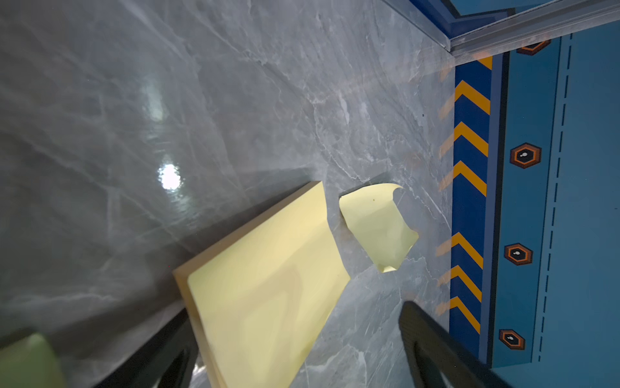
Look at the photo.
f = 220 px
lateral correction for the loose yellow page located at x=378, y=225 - right
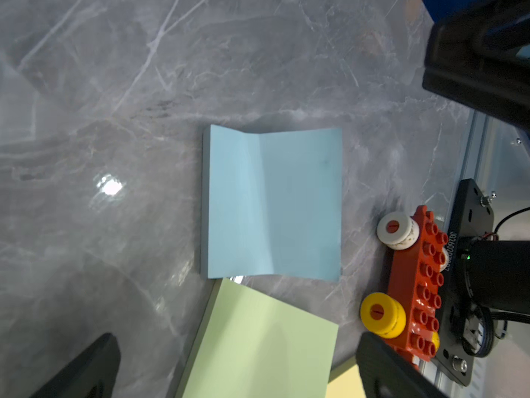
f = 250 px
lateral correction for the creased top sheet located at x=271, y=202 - right
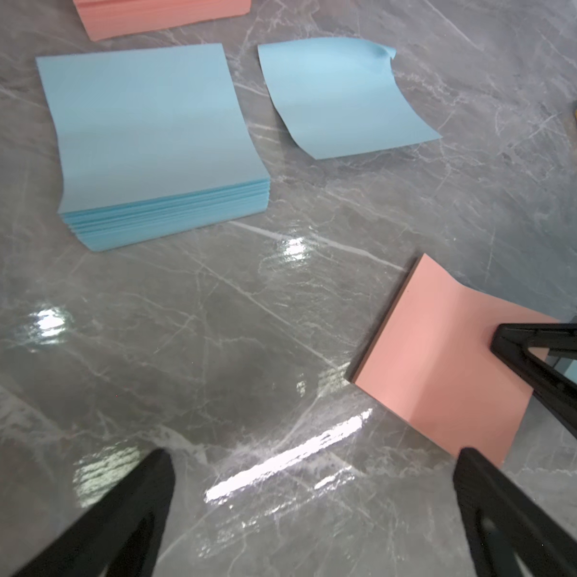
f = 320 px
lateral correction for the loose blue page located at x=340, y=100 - right
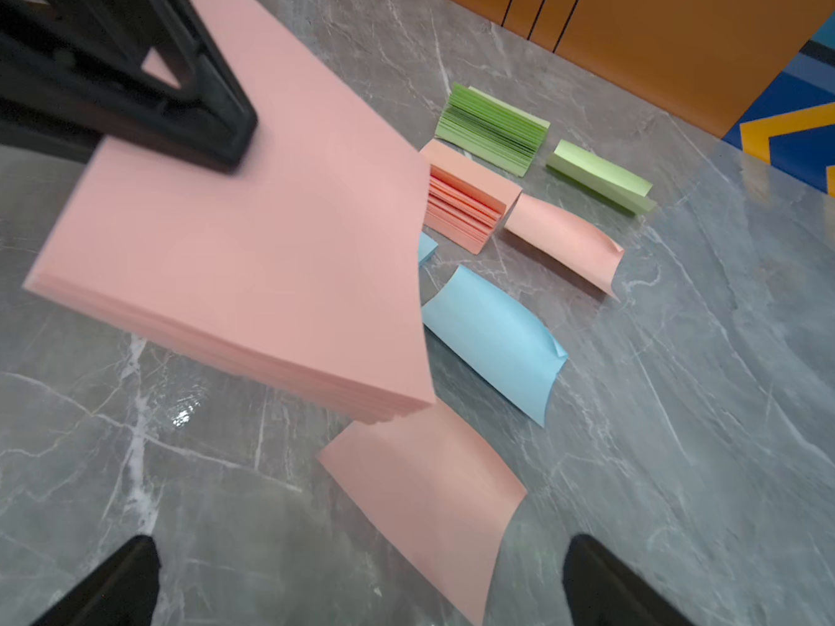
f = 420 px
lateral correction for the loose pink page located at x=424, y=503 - right
